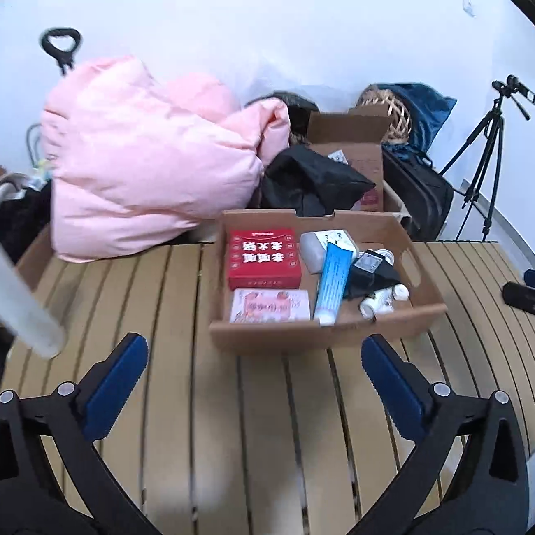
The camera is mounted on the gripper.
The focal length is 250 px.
If I exchange the positions of the black adapter and the pink packet at (270, 305), which way does the black adapter travel in this photo, right or left?
left
Once the image is turned upside down by a half-turn rotation, is the pink packet at (270, 305) on the left or right of the black adapter?
right
